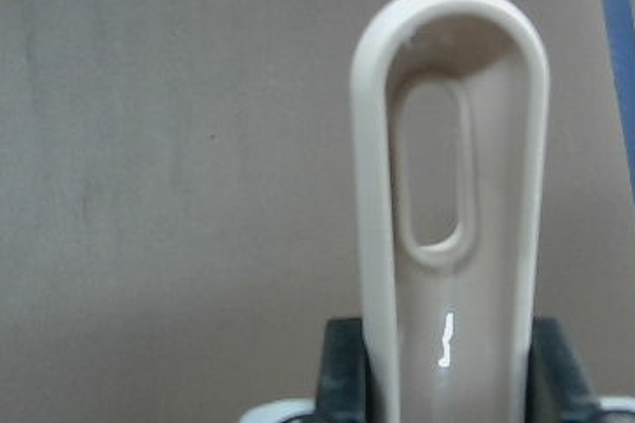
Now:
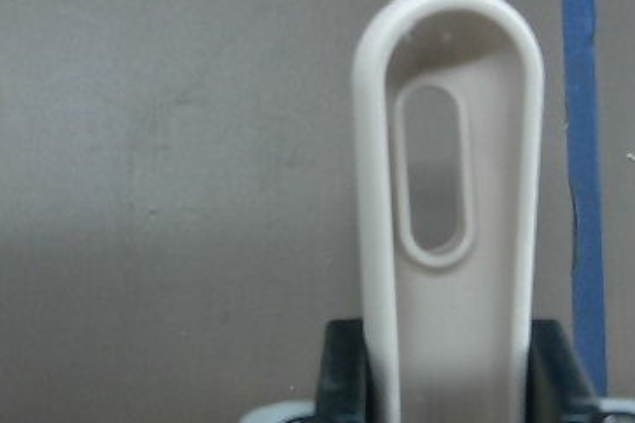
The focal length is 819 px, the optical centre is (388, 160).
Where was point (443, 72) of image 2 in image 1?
moved
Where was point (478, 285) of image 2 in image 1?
moved
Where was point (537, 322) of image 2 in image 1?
on the gripper
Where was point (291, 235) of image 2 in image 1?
out of view
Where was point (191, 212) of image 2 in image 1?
out of view
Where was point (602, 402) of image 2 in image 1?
on the gripper
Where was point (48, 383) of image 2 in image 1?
out of view
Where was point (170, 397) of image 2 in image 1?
out of view
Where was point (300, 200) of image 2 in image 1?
out of view
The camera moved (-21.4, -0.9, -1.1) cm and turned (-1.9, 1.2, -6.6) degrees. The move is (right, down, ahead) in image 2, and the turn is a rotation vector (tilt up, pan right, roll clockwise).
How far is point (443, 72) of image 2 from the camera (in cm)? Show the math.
Match in image 1: it moved, so can't triangulate
Depth by eye: about 14.7 cm
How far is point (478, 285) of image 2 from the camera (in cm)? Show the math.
Match in image 1: it moved, so can't triangulate
Depth by eye: about 15.2 cm
